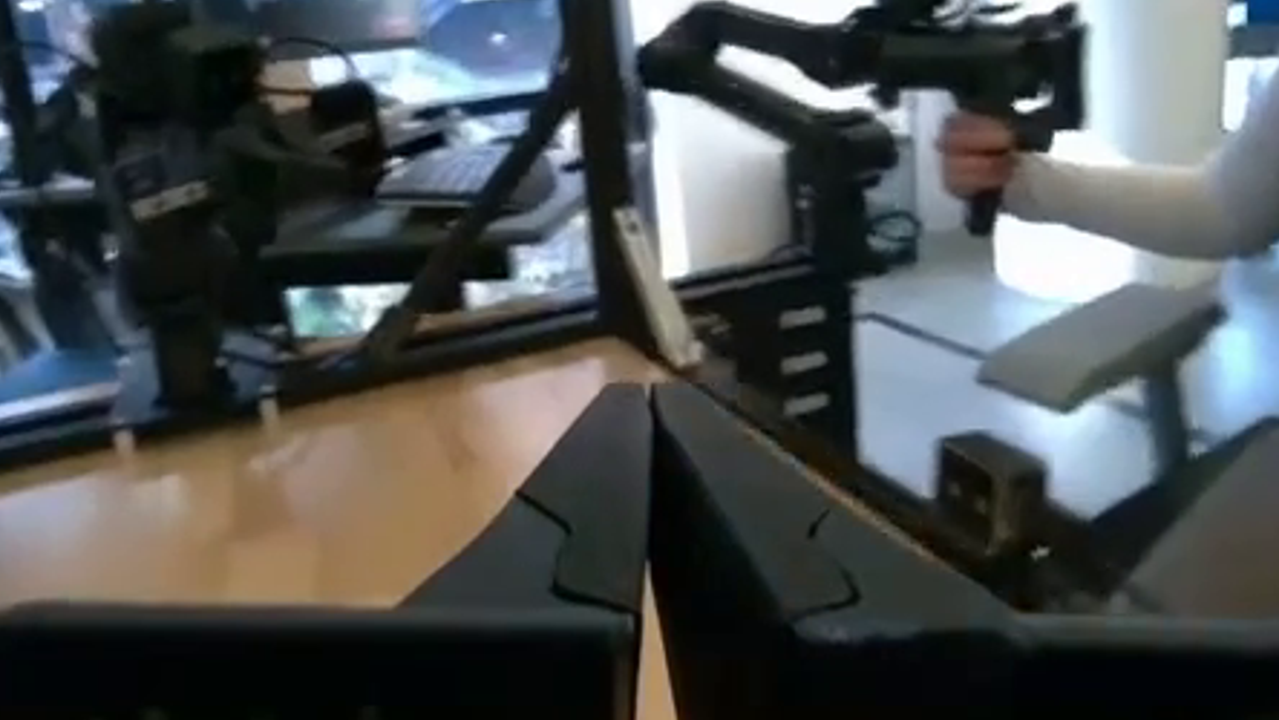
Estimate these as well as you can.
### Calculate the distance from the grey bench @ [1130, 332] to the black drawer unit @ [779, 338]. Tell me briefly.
30 centimeters

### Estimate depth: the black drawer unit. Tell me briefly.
90 centimeters, roughly.

